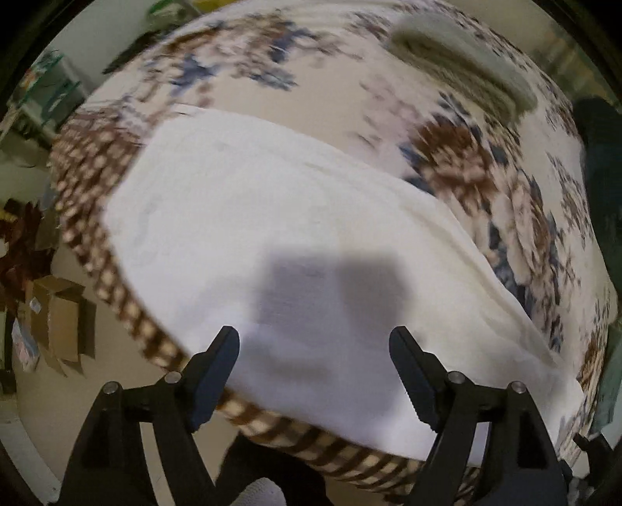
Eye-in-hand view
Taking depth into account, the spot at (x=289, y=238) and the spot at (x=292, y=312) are 6 cm apart.
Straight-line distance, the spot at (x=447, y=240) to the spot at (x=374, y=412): 17 cm.
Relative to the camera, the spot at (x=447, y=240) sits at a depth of 20 cm.
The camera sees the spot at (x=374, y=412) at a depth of 17 cm.
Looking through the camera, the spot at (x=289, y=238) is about 19 cm away.
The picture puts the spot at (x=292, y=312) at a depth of 19 cm.
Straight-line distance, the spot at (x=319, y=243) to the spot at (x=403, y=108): 25 cm.
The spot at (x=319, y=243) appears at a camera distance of 20 cm.
